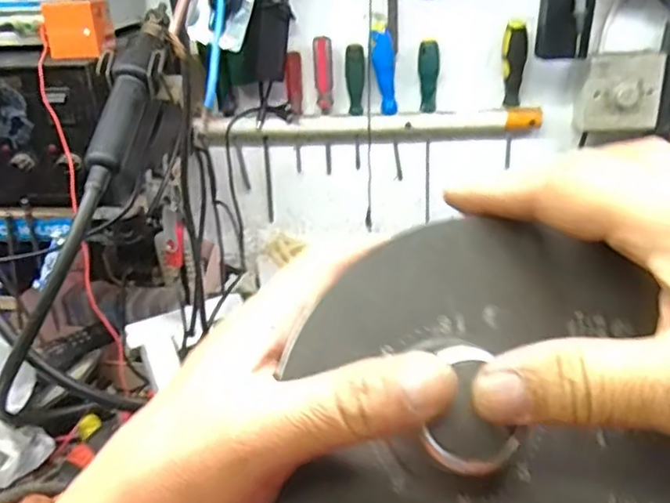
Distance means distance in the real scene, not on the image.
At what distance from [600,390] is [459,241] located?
0.084 m

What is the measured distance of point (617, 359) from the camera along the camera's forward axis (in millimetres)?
176

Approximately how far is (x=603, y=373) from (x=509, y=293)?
0.222 ft

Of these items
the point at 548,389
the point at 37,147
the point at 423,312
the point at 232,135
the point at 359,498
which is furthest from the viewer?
the point at 232,135

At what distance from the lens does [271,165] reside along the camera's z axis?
2.792ft

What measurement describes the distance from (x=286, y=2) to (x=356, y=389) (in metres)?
0.654

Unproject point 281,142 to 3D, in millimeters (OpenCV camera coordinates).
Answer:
(-71, -144, 837)

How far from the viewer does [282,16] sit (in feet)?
2.468

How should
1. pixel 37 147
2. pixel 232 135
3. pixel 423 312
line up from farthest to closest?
pixel 232 135 → pixel 37 147 → pixel 423 312

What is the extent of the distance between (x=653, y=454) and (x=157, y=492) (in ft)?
0.557

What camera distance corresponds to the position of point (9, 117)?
575mm

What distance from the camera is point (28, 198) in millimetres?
591

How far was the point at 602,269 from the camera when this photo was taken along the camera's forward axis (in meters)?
0.241

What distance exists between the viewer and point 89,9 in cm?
53.7

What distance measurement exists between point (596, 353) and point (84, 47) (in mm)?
518

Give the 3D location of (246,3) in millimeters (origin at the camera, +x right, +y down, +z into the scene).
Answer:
(-96, -267, 680)

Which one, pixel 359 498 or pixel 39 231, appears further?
pixel 39 231

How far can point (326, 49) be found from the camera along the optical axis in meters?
0.764

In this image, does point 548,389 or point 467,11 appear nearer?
point 548,389

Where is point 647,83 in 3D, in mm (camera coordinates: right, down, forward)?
(365, -196, 736)

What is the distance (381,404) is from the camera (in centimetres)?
18.8

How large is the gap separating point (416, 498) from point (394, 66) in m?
0.646

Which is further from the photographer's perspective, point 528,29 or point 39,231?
point 528,29
